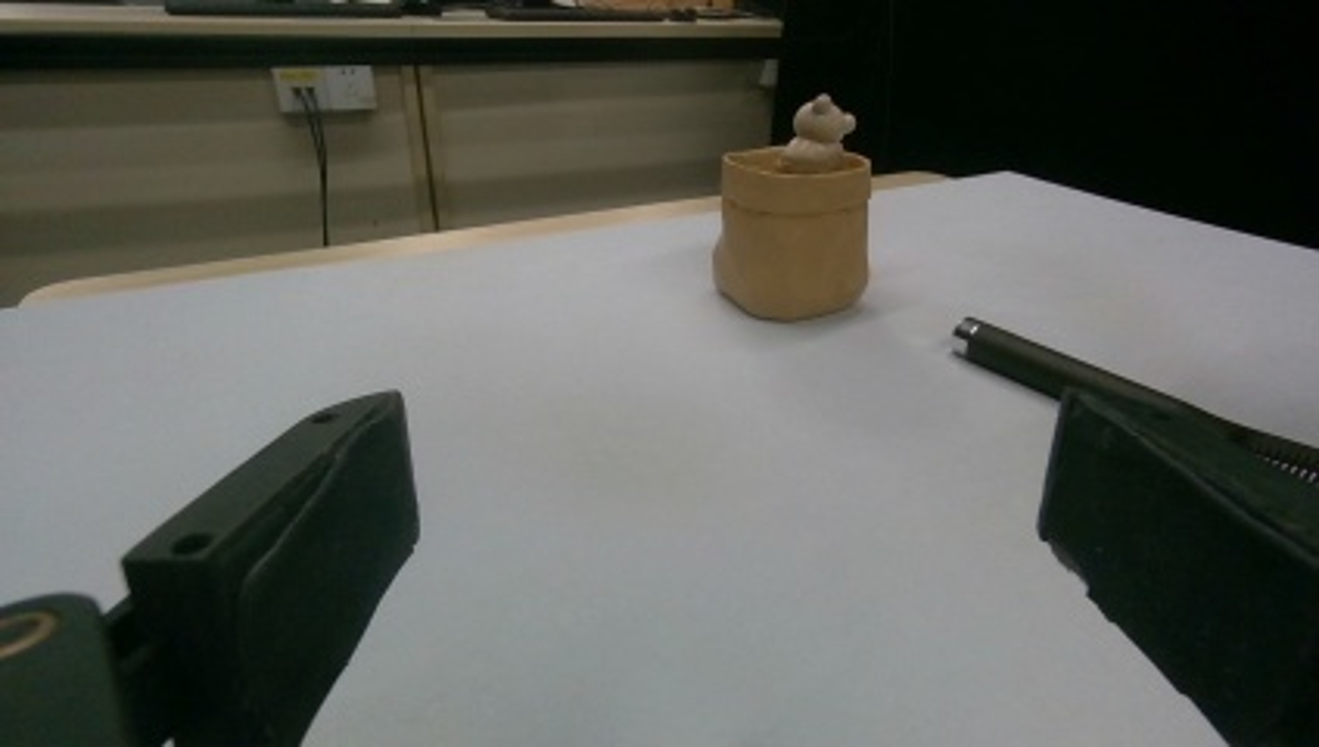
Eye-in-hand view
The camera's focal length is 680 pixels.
1. which one closer to camera, the wall socket near column 340, row 85 or the tan cup near column 788, row 253?
tan cup
2. Give your best guess for how wide the tan cup near column 788, row 253 is. Answer in m. Just the number.
0.07
3. Measure the tan cup near column 788, row 253 to the wall socket near column 340, row 85, straight line. Answer in m. Just the number.
1.26
